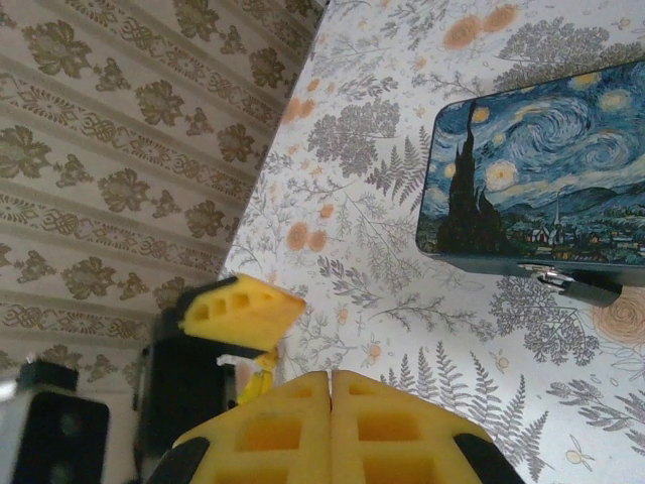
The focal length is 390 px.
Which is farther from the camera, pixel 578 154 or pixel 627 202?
pixel 578 154

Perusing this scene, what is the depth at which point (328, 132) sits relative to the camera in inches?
21.32

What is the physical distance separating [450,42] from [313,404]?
46.5cm

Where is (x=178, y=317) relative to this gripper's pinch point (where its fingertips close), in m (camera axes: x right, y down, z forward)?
(-0.080, 0.005, 0.117)

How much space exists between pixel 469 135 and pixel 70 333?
61.0cm

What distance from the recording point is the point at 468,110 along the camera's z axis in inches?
12.13

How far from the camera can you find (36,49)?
1.576 feet

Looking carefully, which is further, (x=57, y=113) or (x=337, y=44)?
(x=337, y=44)

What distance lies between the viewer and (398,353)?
14.86 inches

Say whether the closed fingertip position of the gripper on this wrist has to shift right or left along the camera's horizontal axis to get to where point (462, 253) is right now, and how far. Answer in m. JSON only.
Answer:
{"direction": "right", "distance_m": 0.097}

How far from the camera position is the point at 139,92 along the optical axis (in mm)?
564

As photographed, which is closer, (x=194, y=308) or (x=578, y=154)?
(x=194, y=308)

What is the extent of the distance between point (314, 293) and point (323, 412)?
406mm

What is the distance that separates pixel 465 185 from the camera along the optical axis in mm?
294

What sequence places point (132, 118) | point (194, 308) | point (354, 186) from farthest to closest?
point (132, 118) → point (354, 186) → point (194, 308)

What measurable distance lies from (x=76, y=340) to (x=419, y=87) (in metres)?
0.604

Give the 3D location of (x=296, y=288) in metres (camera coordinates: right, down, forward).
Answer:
(-0.036, 0.060, 0.500)

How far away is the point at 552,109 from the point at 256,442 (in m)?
0.283

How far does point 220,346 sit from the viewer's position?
225 mm

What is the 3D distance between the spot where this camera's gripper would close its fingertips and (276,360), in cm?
40.8

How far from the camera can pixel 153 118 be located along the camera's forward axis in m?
0.585

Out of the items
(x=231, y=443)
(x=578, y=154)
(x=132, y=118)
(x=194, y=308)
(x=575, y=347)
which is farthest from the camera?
(x=132, y=118)

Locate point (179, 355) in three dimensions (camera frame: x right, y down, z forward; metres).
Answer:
(-0.080, 0.063, 0.216)

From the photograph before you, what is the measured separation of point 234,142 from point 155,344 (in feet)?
1.718

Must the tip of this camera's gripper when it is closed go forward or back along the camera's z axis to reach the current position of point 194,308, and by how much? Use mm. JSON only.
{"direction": "forward", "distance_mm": 114}

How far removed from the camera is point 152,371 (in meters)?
0.199

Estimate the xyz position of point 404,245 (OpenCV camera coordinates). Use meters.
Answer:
(0.082, 0.004, 0.406)
